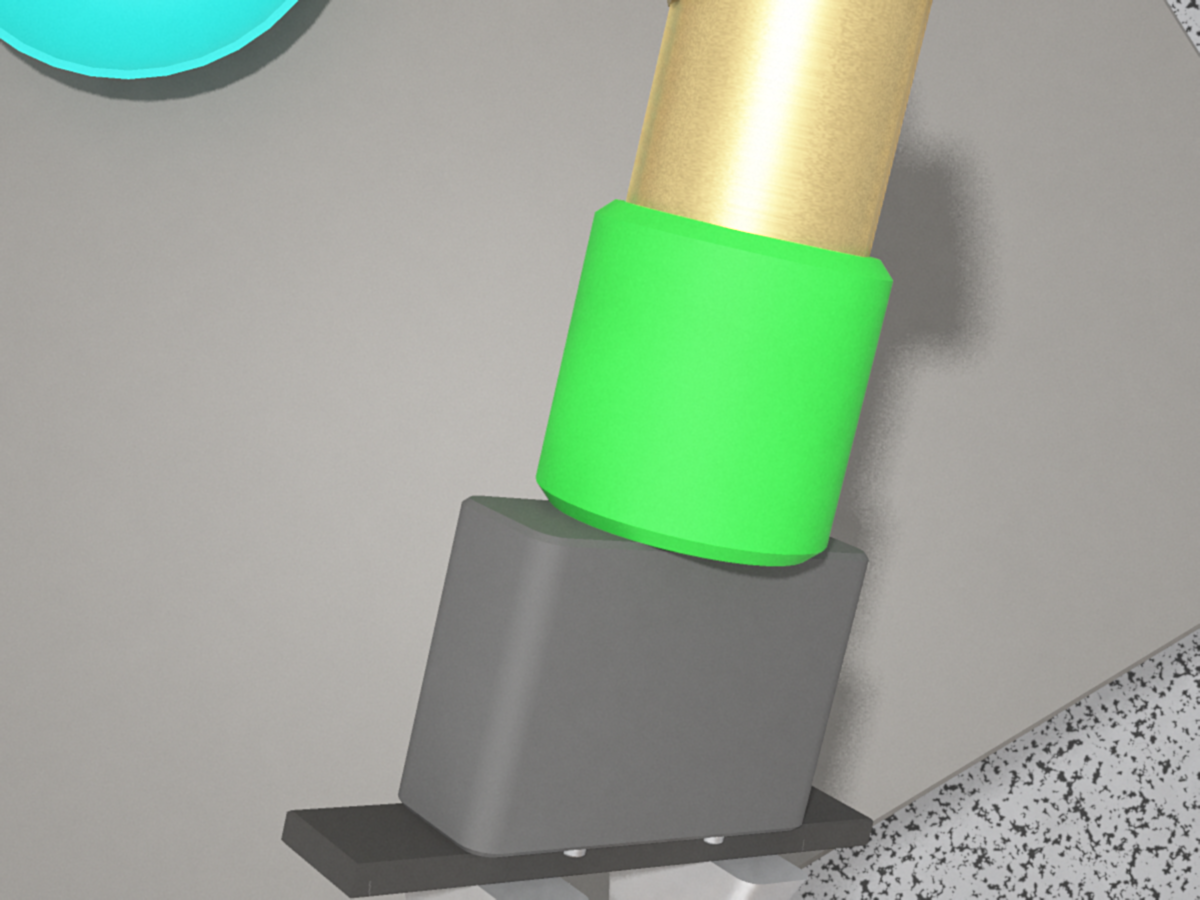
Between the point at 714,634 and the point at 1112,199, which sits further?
the point at 1112,199

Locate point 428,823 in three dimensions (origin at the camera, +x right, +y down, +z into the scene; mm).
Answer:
(-29, 64, 319)

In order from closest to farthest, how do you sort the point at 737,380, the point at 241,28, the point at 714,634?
the point at 737,380, the point at 714,634, the point at 241,28

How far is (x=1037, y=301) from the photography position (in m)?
0.69

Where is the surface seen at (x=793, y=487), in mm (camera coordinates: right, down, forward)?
(33, 6, 313)

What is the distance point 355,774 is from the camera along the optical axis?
68.0 cm

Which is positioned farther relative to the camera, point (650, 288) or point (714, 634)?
point (714, 634)

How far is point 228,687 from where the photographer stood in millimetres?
682

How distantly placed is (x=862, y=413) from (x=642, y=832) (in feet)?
1.25

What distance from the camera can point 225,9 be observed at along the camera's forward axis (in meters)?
0.69

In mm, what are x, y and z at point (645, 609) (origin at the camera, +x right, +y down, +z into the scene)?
(8, 27, 317)

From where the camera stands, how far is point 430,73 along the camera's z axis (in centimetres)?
70.0

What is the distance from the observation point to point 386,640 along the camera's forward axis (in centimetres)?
68.4

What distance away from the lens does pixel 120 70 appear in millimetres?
664

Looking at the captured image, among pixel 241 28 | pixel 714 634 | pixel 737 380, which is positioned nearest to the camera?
pixel 737 380

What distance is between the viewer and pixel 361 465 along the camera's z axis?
68.9 centimetres

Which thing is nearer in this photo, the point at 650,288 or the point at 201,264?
the point at 650,288

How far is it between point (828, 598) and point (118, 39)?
0.44 metres

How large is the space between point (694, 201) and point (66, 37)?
44.2cm

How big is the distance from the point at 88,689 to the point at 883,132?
1.512 ft

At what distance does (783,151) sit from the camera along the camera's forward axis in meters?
0.30

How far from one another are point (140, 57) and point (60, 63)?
0.03m

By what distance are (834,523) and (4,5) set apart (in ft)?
1.18
